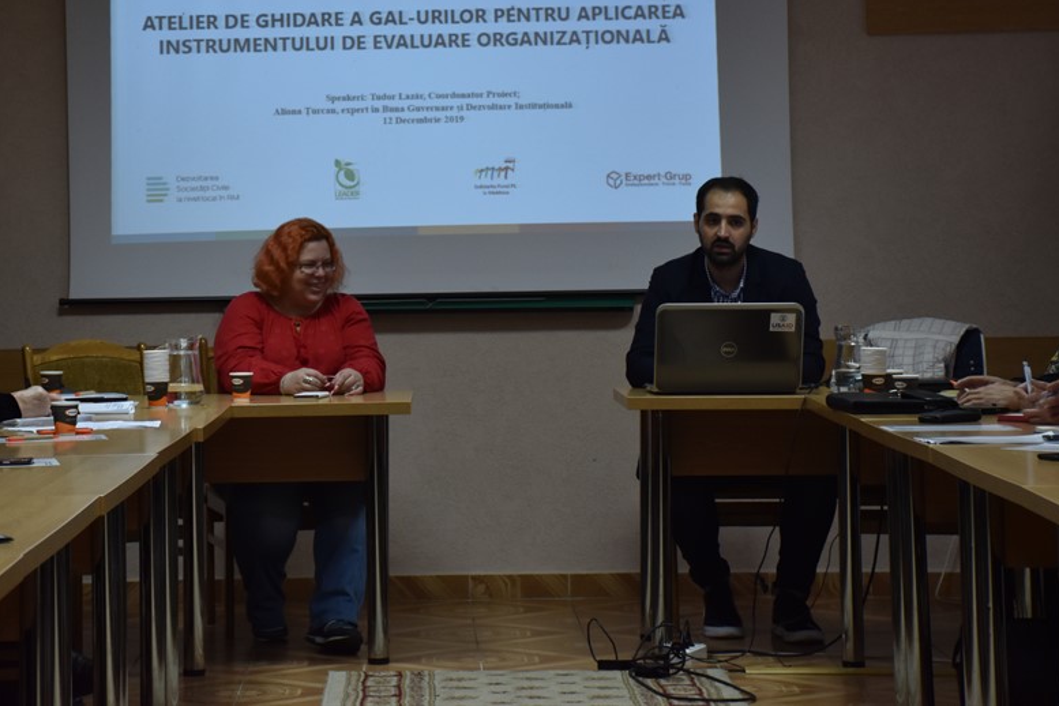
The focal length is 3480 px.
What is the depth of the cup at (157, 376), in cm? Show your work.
Edges: (155, 346), (155, 406)
Real size: about 16.7 cm
Size in pixels = 406 - 346 = 60 px
Depth = focal length * real size / size in pixels = 3480 * 16.7 / 60 = 968.6 cm
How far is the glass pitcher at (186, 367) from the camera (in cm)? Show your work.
Edges: (182, 337), (187, 406)
Real size: about 19.6 cm
Size in pixels = sqrt((187 - 182)^2 + (406 - 337)^2) = 69 px
Depth = focal length * real size / size in pixels = 3480 * 19.6 / 69 = 988.5 cm
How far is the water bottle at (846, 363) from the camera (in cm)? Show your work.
Edges: (846, 326), (846, 392)
Real size: about 18.8 cm
Size in pixels = 392 - 326 = 66 px
Depth = focal length * real size / size in pixels = 3480 * 18.8 / 66 = 991.3 cm
